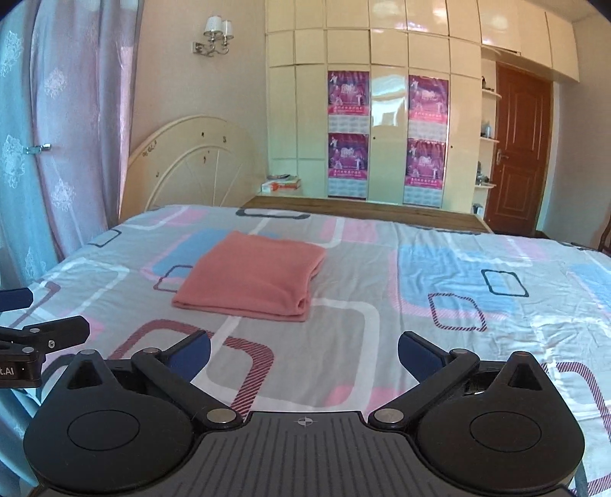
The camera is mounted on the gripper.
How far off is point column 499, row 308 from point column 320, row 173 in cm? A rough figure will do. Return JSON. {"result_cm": 255}
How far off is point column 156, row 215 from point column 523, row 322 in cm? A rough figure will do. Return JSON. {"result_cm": 113}
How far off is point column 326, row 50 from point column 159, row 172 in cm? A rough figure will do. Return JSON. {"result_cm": 205}
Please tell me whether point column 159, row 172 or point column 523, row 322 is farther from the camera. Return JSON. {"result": "point column 159, row 172"}
